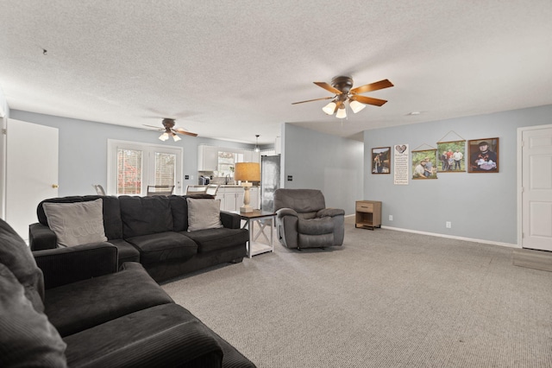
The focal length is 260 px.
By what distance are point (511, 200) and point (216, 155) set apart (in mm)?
7103

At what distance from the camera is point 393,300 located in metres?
2.39

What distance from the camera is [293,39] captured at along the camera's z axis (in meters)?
2.36

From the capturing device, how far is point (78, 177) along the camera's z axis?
5766 mm

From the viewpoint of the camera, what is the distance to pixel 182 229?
10.9 feet

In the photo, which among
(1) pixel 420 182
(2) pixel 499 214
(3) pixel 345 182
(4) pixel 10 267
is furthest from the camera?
(3) pixel 345 182

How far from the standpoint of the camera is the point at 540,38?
227 cm

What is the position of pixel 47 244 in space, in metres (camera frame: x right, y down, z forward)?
(-1.98, 0.52, 2.21)

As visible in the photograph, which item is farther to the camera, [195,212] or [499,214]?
[499,214]

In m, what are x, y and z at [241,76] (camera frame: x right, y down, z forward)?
(-0.44, -1.35, 3.22)

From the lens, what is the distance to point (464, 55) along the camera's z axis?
2600 millimetres

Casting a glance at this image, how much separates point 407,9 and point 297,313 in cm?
252

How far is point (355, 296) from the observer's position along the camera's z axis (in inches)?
96.3

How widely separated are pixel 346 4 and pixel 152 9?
4.85 ft

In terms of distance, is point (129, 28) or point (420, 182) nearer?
point (129, 28)

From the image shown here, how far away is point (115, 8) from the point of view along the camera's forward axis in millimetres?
1969

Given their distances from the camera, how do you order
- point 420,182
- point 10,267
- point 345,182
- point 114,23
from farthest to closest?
point 345,182 > point 420,182 > point 114,23 > point 10,267

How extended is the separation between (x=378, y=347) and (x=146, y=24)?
10.1 feet

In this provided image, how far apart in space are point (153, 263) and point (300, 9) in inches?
104

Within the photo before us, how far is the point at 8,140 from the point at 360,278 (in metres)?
5.53

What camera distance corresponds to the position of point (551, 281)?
2.90 metres

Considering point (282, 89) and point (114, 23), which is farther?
point (282, 89)

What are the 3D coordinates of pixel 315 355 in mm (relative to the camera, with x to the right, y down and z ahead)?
(250, 1091, 1633)
